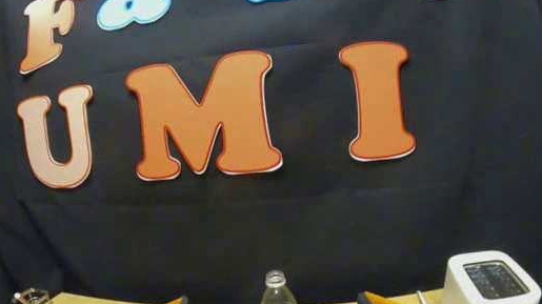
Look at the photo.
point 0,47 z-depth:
818 mm
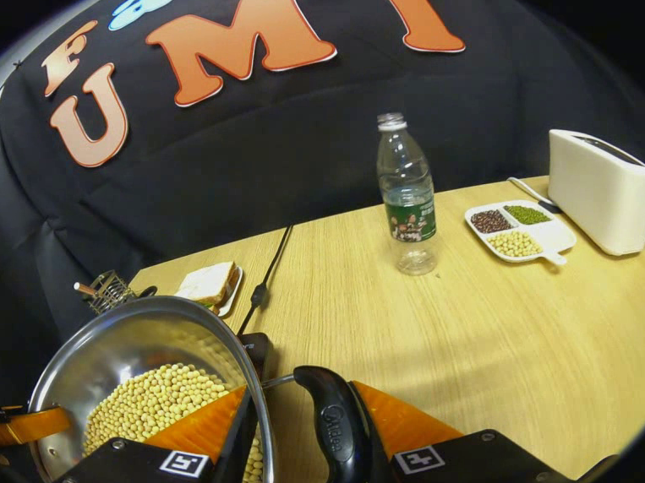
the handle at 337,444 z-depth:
77 mm
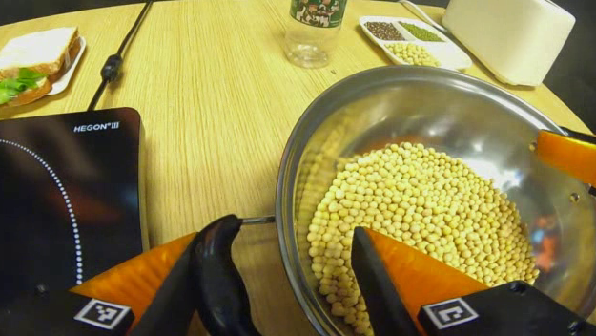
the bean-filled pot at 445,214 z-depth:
222 mm
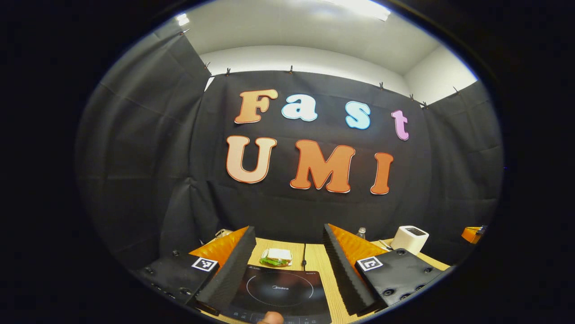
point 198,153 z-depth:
806 mm
